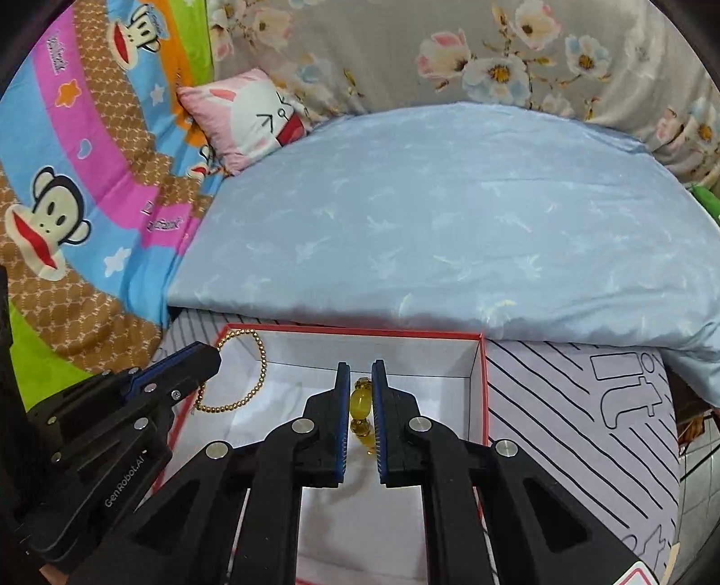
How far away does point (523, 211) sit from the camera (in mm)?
322

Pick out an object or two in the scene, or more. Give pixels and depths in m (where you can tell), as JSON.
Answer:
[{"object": "grey striped mat", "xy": [577, 406], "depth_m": 0.172}, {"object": "yellow bead bracelet", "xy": [361, 421]}]

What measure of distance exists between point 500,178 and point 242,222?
44.4 centimetres

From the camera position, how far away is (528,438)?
17.0cm

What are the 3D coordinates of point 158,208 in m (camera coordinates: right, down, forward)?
(-0.434, -0.185, 0.470)

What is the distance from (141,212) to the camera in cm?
41.7

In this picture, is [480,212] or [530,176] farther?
[530,176]

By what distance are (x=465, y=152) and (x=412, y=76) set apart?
0.432 m

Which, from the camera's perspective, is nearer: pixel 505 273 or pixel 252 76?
pixel 505 273

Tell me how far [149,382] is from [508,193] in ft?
1.488

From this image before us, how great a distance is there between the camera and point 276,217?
42.8cm

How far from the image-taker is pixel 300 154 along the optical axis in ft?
2.183

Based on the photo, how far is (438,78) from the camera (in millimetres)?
658

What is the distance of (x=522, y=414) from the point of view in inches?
7.33

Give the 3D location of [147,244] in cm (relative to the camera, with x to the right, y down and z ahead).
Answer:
(-40.4, -9.6, 41.5)

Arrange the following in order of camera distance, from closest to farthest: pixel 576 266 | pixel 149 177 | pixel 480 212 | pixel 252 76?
pixel 576 266 → pixel 480 212 → pixel 149 177 → pixel 252 76

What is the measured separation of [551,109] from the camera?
23.59 inches

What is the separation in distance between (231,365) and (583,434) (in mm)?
330
